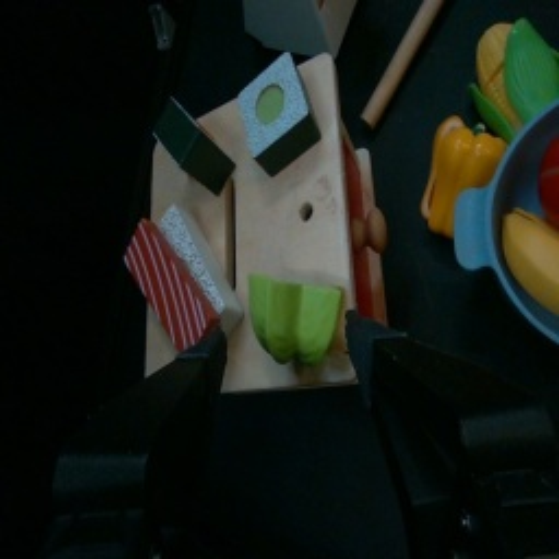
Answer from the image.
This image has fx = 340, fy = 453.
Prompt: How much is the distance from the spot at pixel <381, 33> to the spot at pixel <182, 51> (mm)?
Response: They're about 245 millimeters apart.

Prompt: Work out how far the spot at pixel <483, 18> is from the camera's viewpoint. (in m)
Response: It's 0.264 meters away.

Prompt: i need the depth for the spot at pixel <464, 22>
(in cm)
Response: Estimated at 27.0 centimeters.

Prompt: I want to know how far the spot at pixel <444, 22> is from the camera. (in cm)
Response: Estimated at 27.7 centimeters.

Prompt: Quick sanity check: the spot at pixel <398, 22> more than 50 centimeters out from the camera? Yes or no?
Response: No.

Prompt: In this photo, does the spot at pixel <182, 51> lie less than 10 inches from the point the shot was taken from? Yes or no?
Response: No.

